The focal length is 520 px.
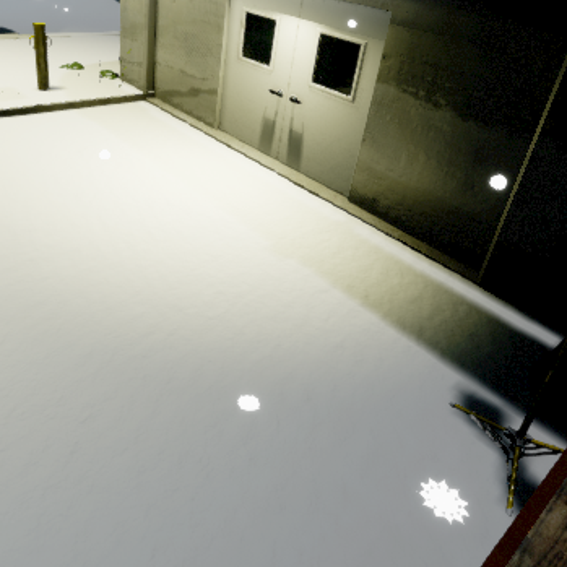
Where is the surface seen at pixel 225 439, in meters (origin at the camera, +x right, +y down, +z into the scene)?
(-0.43, 1.06, 3.84)

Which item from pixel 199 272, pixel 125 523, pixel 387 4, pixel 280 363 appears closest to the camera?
pixel 125 523

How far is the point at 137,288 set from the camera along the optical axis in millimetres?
5000

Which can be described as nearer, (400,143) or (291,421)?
(291,421)

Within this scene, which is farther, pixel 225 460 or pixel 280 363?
pixel 280 363

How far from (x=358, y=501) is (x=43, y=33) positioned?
28.4 feet

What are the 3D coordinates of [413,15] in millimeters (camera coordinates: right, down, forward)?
(1457, -3013, 5563)

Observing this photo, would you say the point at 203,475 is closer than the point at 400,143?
Yes

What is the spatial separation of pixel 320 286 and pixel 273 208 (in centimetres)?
167

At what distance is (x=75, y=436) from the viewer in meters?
3.65

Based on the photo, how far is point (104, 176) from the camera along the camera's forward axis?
6771 mm

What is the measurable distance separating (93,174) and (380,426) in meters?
4.90

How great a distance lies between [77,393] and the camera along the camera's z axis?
3922 millimetres

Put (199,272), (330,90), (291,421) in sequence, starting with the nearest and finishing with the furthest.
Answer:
(291,421), (199,272), (330,90)

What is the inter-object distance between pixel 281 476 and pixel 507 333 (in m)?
2.89

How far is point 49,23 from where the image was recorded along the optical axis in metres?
14.7

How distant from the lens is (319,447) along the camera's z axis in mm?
3934

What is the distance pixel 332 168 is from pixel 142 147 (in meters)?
2.97

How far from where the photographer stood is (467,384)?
15.5ft

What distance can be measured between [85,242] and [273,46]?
159 inches

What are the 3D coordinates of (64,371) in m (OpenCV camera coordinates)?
(-1.71, 0.66, 4.05)

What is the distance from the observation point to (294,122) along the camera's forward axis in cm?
746

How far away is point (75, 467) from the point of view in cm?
348
